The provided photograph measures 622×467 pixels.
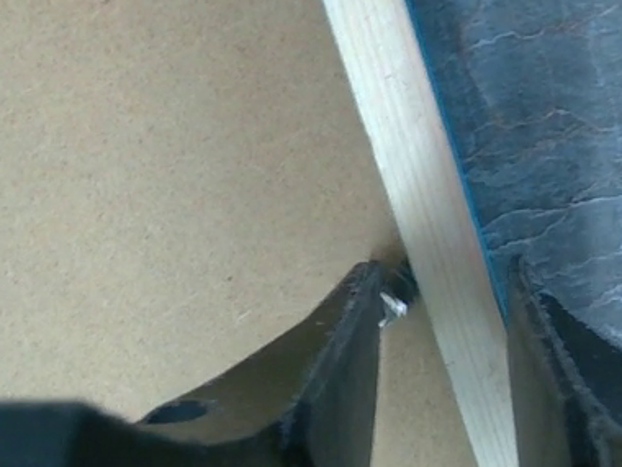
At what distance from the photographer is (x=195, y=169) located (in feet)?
0.541

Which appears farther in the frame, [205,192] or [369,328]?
[205,192]

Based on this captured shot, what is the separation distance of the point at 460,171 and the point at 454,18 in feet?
0.107

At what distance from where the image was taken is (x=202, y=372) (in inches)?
7.07

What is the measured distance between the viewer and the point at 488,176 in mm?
154

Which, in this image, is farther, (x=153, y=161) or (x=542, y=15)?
(x=153, y=161)

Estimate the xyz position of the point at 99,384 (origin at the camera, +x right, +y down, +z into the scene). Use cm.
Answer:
(-4.9, 3.6, 18.5)

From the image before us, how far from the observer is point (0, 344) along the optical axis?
18.7 cm

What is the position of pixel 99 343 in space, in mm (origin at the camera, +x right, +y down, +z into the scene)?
(-48, 26, 182)

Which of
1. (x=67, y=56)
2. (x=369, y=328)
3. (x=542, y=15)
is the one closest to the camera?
(x=369, y=328)

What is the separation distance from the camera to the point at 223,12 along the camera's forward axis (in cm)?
15.4

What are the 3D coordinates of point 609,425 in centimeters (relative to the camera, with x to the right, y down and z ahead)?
(2.8, 1.8, 6.4)

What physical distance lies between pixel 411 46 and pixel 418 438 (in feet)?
0.308

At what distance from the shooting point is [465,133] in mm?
152

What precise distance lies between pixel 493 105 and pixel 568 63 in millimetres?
19

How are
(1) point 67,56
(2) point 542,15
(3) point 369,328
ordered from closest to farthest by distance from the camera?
(3) point 369,328 < (2) point 542,15 < (1) point 67,56

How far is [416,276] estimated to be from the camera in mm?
154

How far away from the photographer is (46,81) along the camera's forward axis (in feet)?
0.548

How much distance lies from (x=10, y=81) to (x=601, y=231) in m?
0.135

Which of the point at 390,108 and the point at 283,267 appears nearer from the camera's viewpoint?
the point at 390,108

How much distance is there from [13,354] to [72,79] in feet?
0.225

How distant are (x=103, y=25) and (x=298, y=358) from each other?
99mm

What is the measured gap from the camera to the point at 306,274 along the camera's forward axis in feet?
0.548
